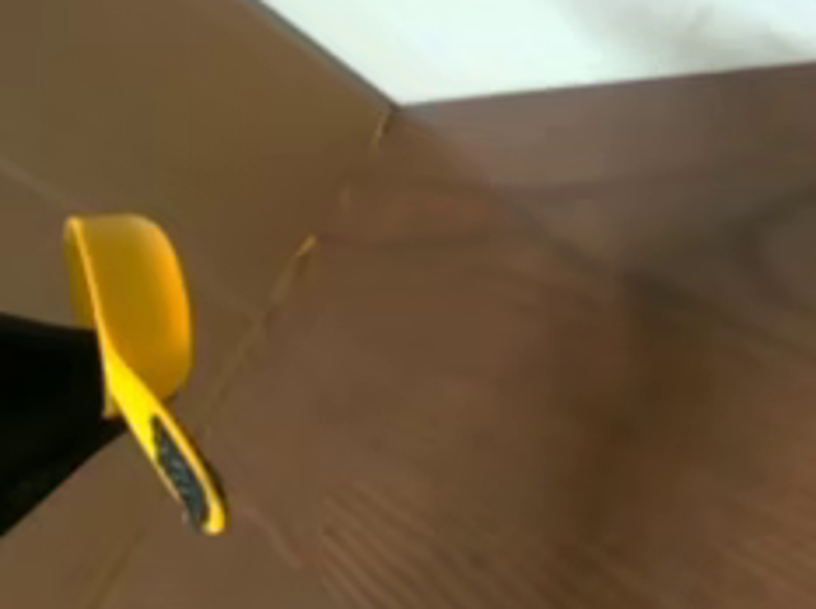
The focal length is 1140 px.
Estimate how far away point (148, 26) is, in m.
0.891
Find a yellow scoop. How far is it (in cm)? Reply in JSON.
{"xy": [127, 285], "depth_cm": 33.8}
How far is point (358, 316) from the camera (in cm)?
81.3
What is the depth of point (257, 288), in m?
0.952
